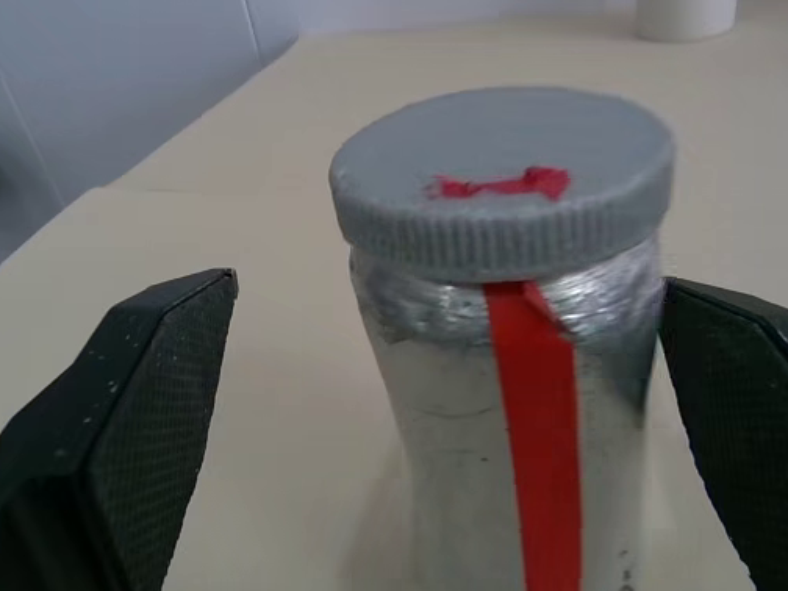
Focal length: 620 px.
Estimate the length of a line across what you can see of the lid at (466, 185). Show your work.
Physical span: about 4.5 cm
Opposite edges: (330, 185), (669, 185)
Span in pixels = 669 - 330 = 339 px
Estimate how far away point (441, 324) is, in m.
0.075
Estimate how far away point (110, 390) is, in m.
0.064
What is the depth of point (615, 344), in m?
0.079
